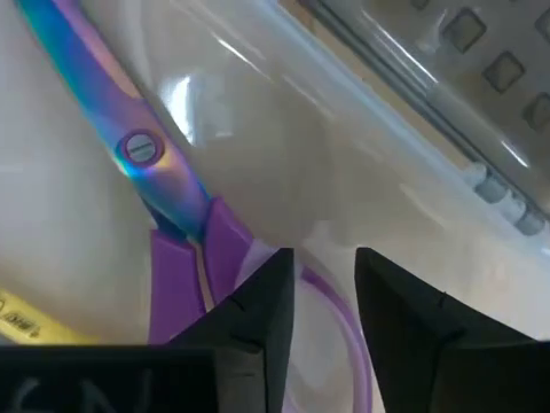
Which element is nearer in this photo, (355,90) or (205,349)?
(205,349)

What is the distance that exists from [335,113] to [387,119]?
16 mm

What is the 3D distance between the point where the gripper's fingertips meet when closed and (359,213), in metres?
0.020

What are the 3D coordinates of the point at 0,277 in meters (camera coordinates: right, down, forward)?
(-0.086, 0.022, 0.121)

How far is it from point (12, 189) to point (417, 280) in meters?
0.116

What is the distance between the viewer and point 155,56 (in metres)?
0.102

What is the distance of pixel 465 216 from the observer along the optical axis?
115mm

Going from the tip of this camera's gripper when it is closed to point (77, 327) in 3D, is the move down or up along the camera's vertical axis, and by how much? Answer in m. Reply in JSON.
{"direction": "down", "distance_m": 0.021}

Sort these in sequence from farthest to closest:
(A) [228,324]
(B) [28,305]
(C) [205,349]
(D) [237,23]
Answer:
(B) [28,305] → (D) [237,23] → (A) [228,324] → (C) [205,349]

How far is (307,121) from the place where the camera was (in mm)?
107

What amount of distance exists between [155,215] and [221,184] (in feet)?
0.068

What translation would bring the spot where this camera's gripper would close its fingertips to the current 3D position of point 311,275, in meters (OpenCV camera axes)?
(-0.005, 0.004, 0.012)

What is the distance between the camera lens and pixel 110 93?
100mm

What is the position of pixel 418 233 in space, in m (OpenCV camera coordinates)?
(0.046, 0.009, 0.117)

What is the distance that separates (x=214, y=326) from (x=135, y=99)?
0.068 m

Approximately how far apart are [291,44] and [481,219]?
80mm

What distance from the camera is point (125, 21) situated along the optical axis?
10.0 cm

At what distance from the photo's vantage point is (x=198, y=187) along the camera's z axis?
0.355 ft

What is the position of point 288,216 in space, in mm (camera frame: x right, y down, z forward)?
(4, 3, 116)

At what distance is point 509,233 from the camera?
11.7 cm

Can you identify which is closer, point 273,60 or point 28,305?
point 273,60

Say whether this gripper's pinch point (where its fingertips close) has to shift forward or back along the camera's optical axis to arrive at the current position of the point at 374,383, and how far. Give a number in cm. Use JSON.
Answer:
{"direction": "forward", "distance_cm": 2.1}

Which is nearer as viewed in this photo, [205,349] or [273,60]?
[205,349]

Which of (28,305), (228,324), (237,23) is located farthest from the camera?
(28,305)

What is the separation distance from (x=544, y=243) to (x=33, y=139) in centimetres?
16.2

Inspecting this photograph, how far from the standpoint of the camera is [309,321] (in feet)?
0.405

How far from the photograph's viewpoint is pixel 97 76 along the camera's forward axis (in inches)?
3.91
